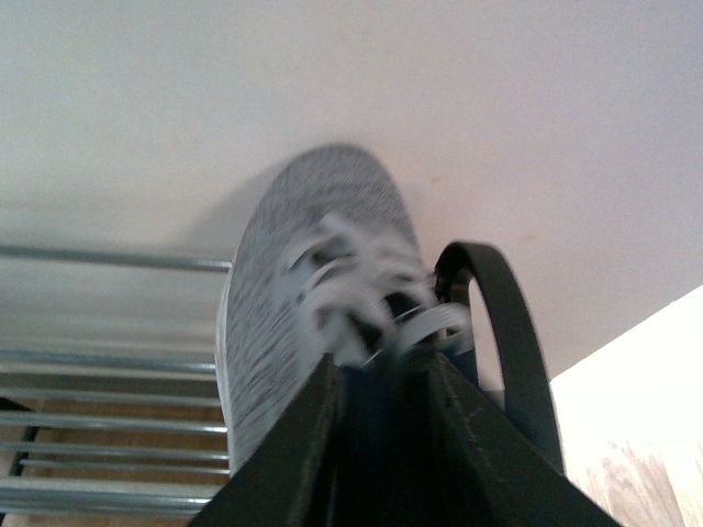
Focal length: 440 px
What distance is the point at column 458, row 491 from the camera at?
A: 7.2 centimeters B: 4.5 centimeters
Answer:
A
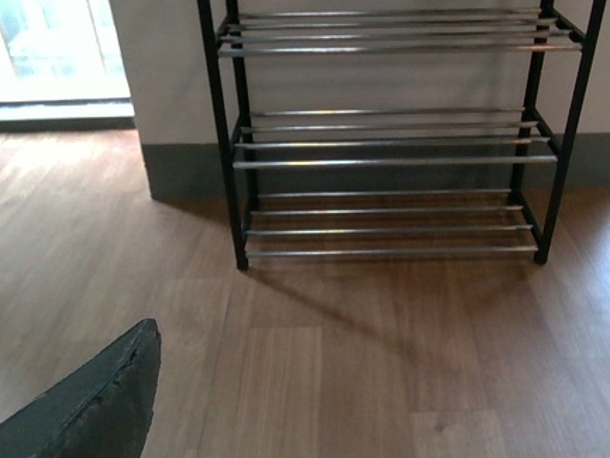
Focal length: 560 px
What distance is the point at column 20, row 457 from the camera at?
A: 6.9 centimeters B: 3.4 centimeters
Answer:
A
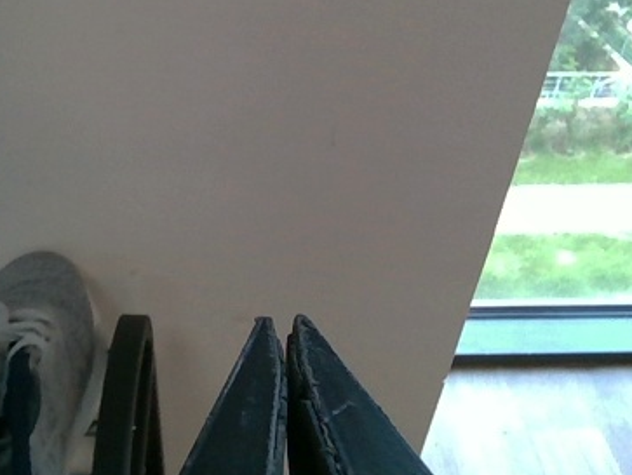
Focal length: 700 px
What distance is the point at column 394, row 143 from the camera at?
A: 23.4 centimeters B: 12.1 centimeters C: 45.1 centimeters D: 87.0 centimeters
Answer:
C
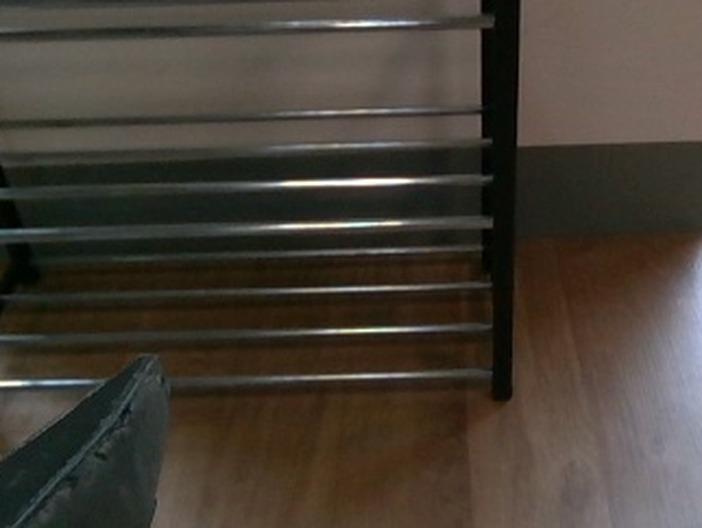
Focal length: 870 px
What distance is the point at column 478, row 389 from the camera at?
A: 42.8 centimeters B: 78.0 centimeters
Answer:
B
